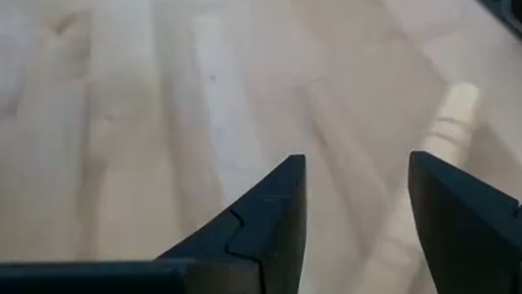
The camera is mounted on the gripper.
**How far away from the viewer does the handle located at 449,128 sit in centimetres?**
I'd say 16.6 cm.

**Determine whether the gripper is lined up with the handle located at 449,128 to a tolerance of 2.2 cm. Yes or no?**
No.

